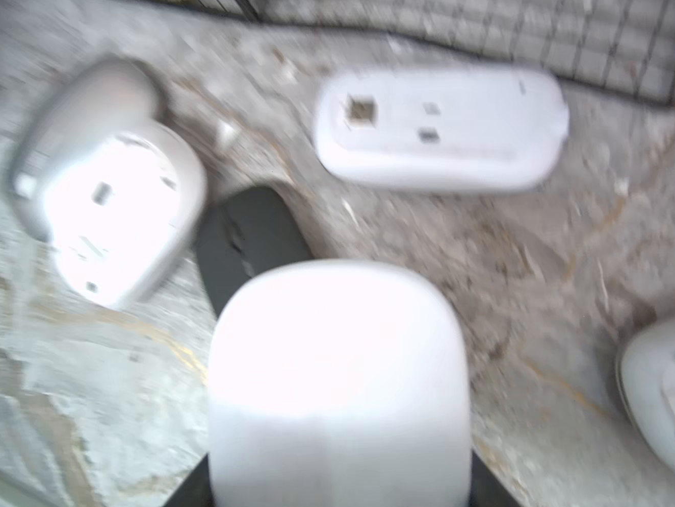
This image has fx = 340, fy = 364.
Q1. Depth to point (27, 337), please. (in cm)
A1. 21.9 centimetres, roughly.

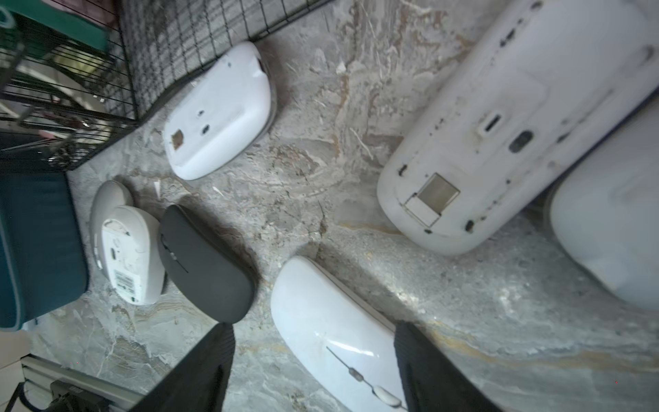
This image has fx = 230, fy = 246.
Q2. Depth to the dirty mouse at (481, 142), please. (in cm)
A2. 9.6 centimetres, roughly.

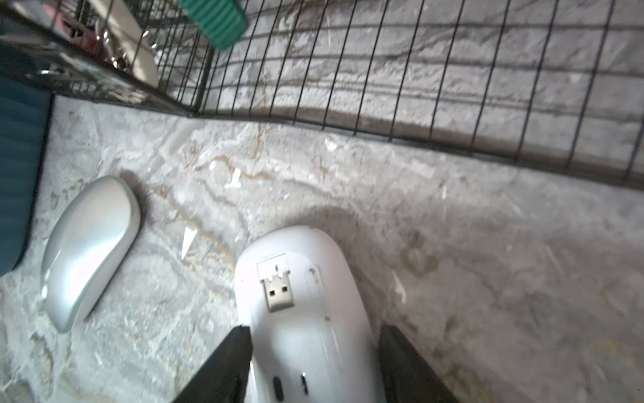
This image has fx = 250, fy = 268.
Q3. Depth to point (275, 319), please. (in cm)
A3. 9.2 centimetres, roughly.

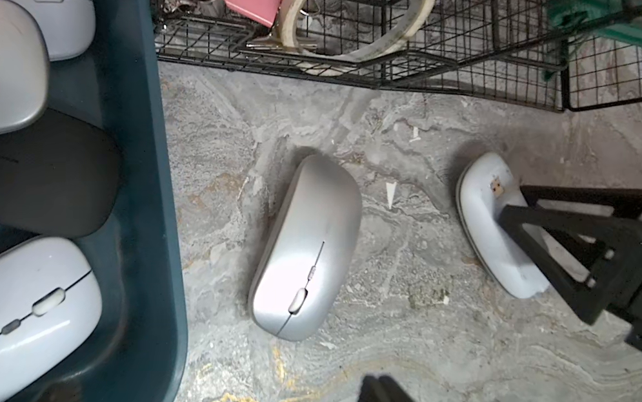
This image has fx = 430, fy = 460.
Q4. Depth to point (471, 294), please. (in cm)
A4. 38.8 centimetres, roughly.

